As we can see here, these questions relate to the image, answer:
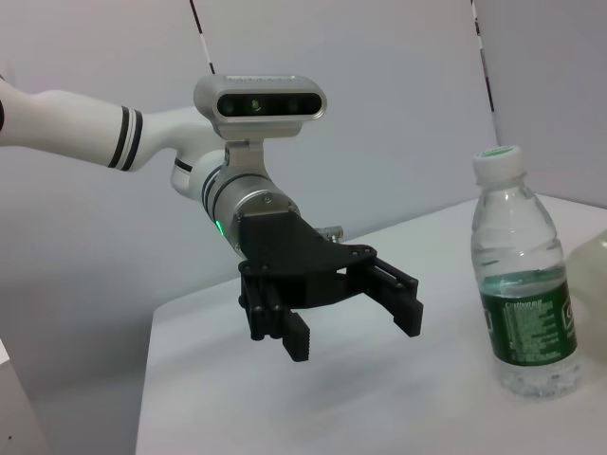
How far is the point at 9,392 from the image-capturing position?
1233 millimetres

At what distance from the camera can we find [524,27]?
78.7 cm

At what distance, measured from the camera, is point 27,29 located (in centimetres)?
76.3

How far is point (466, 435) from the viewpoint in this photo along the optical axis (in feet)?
1.309

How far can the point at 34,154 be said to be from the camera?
79.0 cm

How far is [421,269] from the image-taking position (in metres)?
0.706

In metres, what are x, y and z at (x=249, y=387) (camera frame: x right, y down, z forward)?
(-0.056, 0.149, 0.543)

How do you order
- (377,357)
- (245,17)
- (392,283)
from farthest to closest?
(245,17)
(377,357)
(392,283)

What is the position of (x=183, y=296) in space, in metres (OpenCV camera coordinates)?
(-0.194, 0.104, 0.882)

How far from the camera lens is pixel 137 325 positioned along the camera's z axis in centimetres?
86.8

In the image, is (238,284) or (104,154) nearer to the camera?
(104,154)

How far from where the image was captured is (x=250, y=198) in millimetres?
430

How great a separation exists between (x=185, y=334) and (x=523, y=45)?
597 mm

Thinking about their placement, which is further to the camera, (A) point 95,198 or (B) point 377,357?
(A) point 95,198

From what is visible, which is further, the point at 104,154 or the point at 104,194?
the point at 104,194

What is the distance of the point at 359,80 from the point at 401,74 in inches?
2.61

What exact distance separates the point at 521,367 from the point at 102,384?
2.201ft

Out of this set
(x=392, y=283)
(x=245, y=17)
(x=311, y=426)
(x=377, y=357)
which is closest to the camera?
(x=392, y=283)

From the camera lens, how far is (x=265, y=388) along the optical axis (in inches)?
20.98

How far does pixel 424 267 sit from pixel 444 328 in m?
0.167

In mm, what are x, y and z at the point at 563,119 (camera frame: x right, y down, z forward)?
(337, -145, 768)

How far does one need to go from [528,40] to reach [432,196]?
269 mm

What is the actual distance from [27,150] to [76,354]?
0.305m
